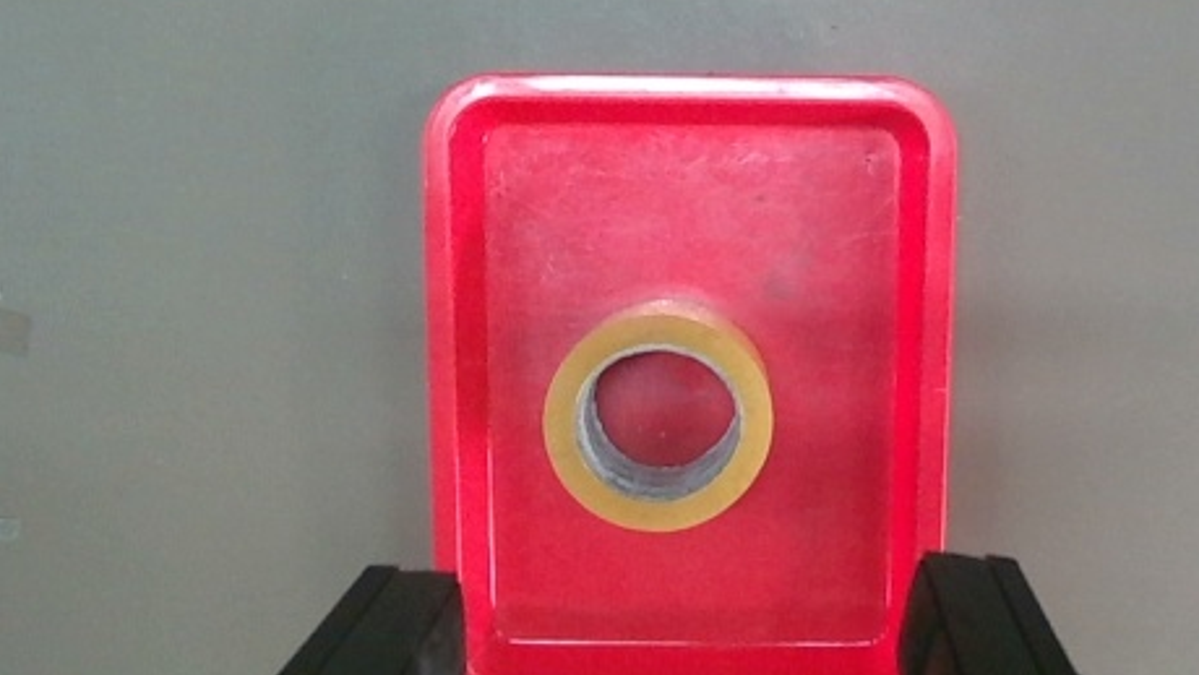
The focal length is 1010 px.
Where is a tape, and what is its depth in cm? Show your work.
Location: (624, 491)
Edges: (579, 501), (745, 335)
Span in the image = sqrt((745 - 579)**2 + (501 - 335)**2) = 235 px
True span ~ 11.5 cm
Distance from the camera = focal length * true span / span in the image = 1010 * 11.5 / 235 = 49.4 cm
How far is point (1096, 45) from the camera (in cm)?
52.3
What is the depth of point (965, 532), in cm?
55.2
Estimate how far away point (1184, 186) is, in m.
0.531
